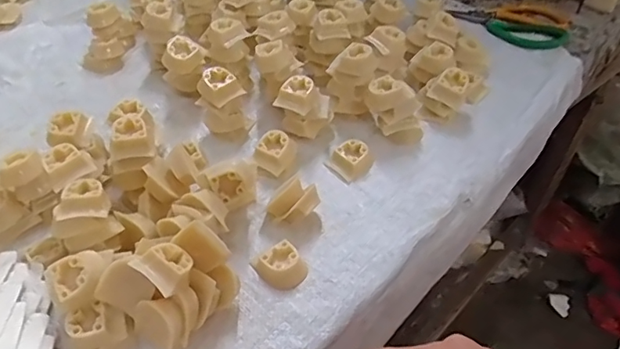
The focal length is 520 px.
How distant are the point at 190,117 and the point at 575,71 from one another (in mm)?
489

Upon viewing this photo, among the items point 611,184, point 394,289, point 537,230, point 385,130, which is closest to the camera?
point 394,289

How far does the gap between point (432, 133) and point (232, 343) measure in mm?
310

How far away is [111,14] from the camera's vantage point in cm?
66.8

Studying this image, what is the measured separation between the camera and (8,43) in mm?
679

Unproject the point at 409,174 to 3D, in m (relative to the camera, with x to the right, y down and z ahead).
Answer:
(0.101, 0.000, 0.530)

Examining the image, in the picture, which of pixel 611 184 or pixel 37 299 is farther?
pixel 611 184

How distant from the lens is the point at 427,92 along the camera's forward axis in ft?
1.876

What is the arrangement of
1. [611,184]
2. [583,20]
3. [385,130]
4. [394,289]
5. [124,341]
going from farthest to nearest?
1. [611,184]
2. [583,20]
3. [385,130]
4. [394,289]
5. [124,341]

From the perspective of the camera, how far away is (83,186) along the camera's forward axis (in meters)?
0.437

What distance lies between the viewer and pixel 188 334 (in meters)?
0.393

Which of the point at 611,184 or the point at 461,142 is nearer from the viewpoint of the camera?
the point at 461,142

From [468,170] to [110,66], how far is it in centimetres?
46.7

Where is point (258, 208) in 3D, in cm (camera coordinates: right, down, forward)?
(-5.0, 3.3, 50.5)

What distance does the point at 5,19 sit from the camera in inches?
29.26

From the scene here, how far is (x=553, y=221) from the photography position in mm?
1310

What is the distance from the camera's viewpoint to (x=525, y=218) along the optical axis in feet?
3.873

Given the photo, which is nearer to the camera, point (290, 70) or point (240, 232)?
point (240, 232)

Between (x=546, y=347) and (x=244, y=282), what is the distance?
3.178 ft

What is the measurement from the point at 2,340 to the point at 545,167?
1039mm

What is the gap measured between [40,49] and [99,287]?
17.01 inches

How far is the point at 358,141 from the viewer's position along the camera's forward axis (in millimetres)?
538

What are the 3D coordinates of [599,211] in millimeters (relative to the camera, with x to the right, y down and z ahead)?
(716, 92, 1282)
